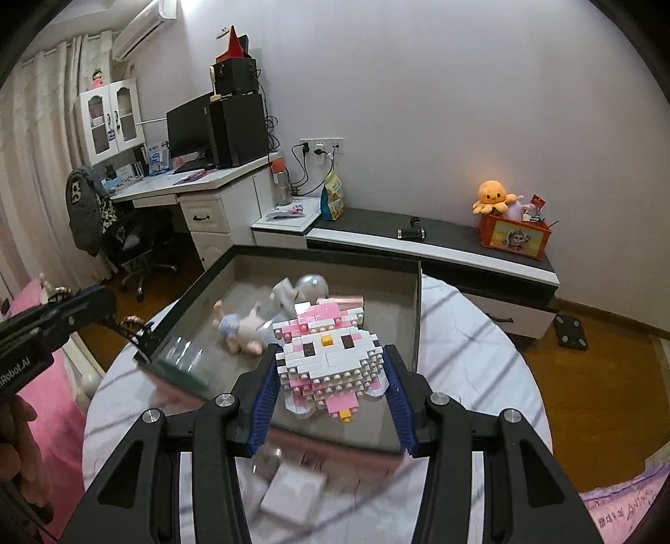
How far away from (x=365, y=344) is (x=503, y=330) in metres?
1.24

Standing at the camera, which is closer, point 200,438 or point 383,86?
point 200,438

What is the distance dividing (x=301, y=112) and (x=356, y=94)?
31.5 centimetres

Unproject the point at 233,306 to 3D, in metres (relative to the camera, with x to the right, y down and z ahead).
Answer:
(-0.136, 0.028, 0.346)

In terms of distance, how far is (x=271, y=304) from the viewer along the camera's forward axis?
0.30m

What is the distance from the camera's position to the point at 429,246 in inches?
40.07

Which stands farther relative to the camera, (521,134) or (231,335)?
(521,134)

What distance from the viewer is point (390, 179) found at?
120.4 centimetres

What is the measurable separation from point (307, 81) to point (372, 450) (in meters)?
1.44

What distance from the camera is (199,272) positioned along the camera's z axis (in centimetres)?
170.7

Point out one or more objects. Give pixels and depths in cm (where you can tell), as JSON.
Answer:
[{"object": "striped white cloth", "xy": [469, 355], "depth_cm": 25.6}, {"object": "doll", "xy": [240, 328], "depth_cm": 26.4}, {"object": "white adapter", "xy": [293, 493], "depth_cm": 15.1}, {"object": "box", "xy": [413, 301]}]

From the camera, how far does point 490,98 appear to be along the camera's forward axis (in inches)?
29.49

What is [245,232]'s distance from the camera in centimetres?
120.2

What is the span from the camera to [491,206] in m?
0.91

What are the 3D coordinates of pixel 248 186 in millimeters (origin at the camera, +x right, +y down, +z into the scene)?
(-394, -485, 1142)

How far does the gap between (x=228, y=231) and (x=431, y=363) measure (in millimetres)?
1068

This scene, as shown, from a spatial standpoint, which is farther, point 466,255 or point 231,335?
point 466,255

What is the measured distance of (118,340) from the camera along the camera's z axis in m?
1.23
